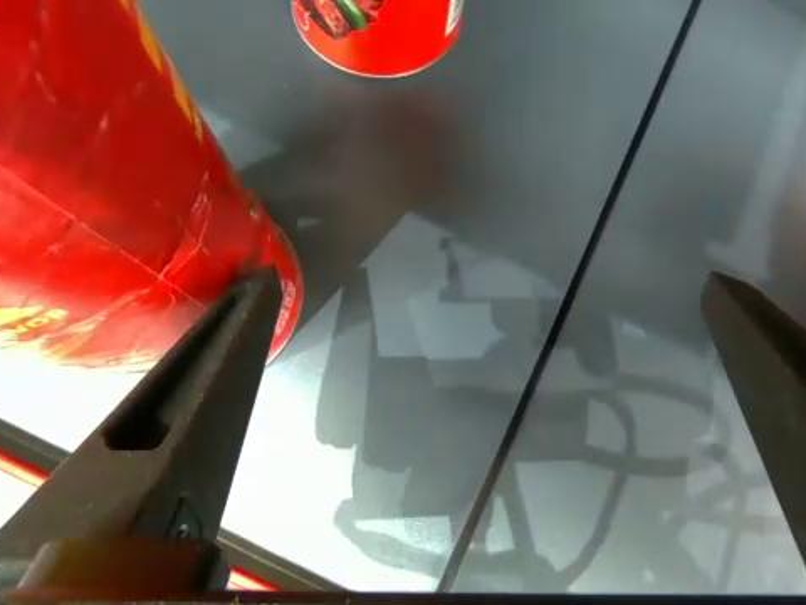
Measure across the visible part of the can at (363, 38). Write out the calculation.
Physical size ≈ 6.2 cm
Endpoints: (303, 38), (455, 38)
Size in pixels = 455 − 303 = 152 px
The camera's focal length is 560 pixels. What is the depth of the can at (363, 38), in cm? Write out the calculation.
Depth = focal length × physical size ÷ size in pixels = 560 × 6.2 ÷ 152 = 22.8 cm
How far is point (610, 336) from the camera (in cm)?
21.6
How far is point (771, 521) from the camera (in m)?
0.205
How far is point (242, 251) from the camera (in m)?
0.127
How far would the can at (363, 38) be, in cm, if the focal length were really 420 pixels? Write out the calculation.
Depth = focal length × physical size ÷ size in pixels = 420 × 6.2 ÷ 152 = 17.1 cm
